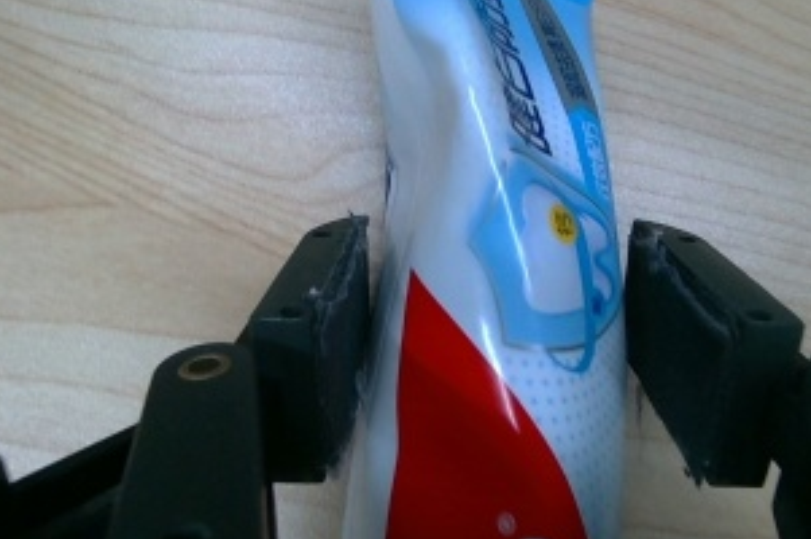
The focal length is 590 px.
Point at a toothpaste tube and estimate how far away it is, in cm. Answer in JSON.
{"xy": [491, 437], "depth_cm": 7.1}
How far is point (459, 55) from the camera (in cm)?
8.1
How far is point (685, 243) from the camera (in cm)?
8.5
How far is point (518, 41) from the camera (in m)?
0.088
